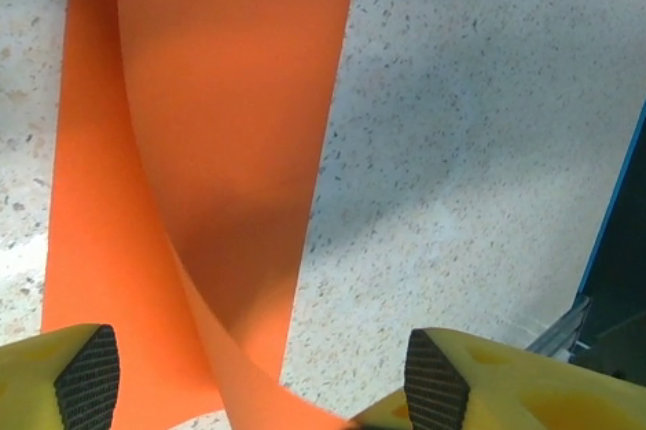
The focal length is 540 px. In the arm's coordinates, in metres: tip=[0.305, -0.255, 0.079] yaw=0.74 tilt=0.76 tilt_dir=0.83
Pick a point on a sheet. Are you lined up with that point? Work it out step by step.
Sheet: pixel (213, 100)
Spot straight below the gripper: (81, 209)
Error right in the picture ~ 0.044 m
Error up in the picture ~ 0.021 m
Picture right, in the arm's axes = (cos(yaw), sin(yaw)) = (cos(0.74), sin(0.74)) = (0.738, 0.674)
Picture up, in the arm's axes = (-sin(yaw), cos(yaw)) = (-0.674, 0.738)
Move = error right * picture right + error up * picture up = 0.044 * (0.738, 0.674) + 0.021 * (-0.674, 0.738) = (0.018, 0.045) m
Target = tip + move = (0.305, -0.255) + (0.018, 0.045) = (0.323, -0.210) m
Distance to move = sqrt(0.018**2 + 0.045**2) = 0.048 m
Lined up (within 0.02 m)? 0.048 >= 0.02, so no
